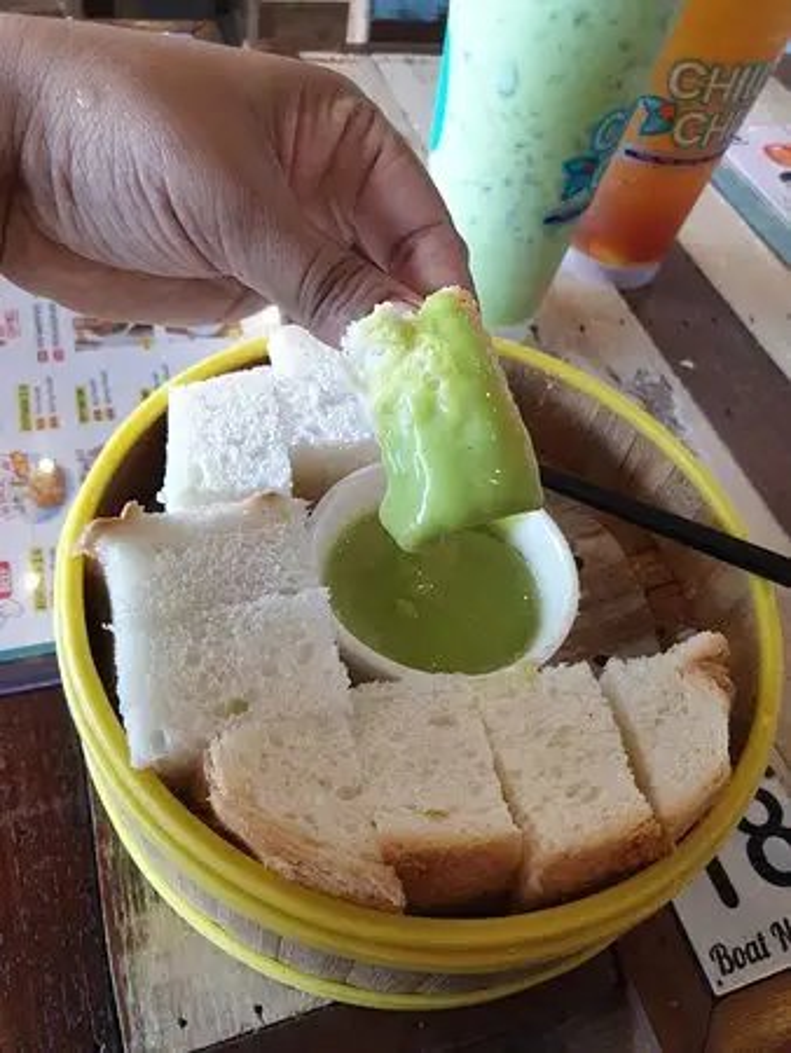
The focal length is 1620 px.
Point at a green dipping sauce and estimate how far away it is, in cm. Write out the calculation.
Pixel: (434, 597)
Edge pixels: (326, 572), (537, 623)
Span in the image = sqrt((537 - 326)^2 + (623 - 572)^2) = 217 px
True span: about 5.3 cm
Depth = focal length * true span / span in the image = 1620 * 5.3 / 217 = 39.6 cm
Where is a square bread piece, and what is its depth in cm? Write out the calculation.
Pixel: (434, 792)
Edge pixels: (401, 682), (469, 902)
Span in the image = sqrt((469 - 401)^2 + (902 - 682)^2) = 230 px
True span: about 5.0 cm
Depth = focal length * true span / span in the image = 1620 * 5.0 / 230 = 35.2 cm
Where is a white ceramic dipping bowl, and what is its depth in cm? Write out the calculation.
Pixel: (511, 530)
Edge pixels: (312, 539), (579, 595)
Span in the image = sqrt((579 - 312)^2 + (595 - 539)^2) = 273 px
True span: about 6.8 cm
Depth = focal length * true span / span in the image = 1620 * 6.8 / 273 = 40.4 cm
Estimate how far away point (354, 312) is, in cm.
36.4
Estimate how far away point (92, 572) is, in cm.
37.4
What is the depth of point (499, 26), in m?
0.42
